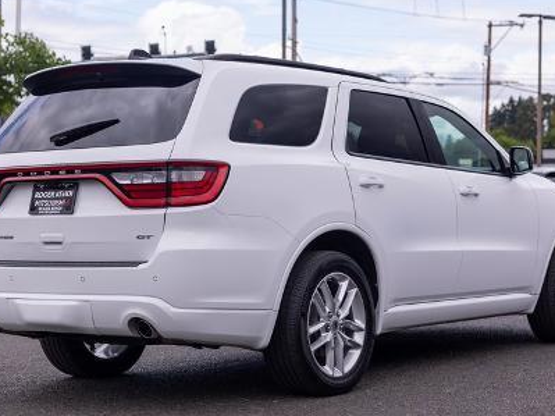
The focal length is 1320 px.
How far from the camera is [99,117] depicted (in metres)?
6.97

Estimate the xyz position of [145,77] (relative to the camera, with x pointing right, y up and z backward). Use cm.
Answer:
(-70, 69, -698)

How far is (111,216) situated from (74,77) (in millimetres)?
1019

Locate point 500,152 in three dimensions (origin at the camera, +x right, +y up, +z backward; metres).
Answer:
(1.53, 0.38, -9.03)

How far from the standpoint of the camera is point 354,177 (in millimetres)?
7384

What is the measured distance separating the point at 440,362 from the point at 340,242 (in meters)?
1.59

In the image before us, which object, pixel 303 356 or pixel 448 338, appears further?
pixel 448 338

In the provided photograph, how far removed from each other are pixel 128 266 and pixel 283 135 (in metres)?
1.15

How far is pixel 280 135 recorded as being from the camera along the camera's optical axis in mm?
7068

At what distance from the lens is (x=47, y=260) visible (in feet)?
22.6

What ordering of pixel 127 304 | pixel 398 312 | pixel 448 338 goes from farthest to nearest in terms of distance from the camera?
pixel 448 338 → pixel 398 312 → pixel 127 304

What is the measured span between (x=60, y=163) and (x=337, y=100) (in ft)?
5.52

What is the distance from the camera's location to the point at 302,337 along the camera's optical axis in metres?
6.90

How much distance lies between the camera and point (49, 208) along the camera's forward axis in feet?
22.7

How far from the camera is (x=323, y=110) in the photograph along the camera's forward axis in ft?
24.4

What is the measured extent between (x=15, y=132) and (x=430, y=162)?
2600 mm

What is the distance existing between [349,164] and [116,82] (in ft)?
4.55

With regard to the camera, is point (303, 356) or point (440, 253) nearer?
point (303, 356)

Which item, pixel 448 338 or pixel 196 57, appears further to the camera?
pixel 448 338

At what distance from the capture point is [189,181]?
651 centimetres

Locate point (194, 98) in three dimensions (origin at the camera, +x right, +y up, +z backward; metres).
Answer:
(-0.43, 0.56, -6.76)

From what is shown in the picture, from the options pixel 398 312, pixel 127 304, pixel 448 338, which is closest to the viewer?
pixel 127 304

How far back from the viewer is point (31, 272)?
6.90m
